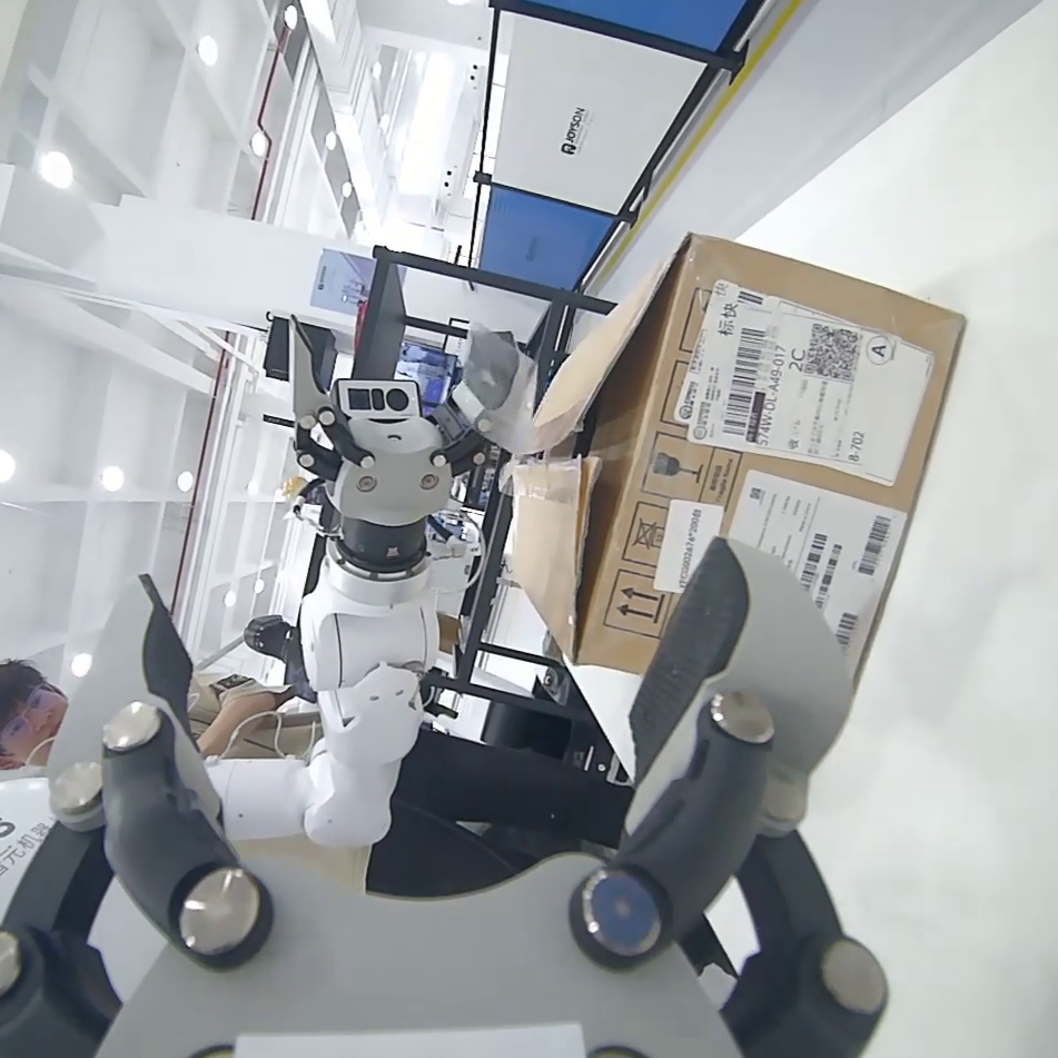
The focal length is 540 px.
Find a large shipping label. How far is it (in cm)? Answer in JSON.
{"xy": [804, 379], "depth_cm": 29.1}
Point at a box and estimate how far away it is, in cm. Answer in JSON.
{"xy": [620, 515], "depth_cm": 30.1}
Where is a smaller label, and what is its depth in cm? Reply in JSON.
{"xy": [804, 533], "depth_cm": 29.8}
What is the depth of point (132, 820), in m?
0.064
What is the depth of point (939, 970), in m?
0.204
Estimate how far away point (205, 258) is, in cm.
390.4
